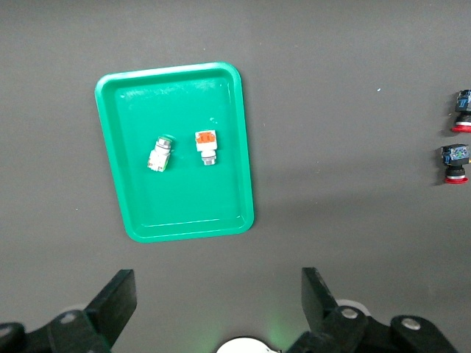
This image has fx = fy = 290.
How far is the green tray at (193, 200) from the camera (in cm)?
56.1
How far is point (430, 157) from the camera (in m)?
0.576
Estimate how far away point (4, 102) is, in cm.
53.6
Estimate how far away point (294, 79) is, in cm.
53.3
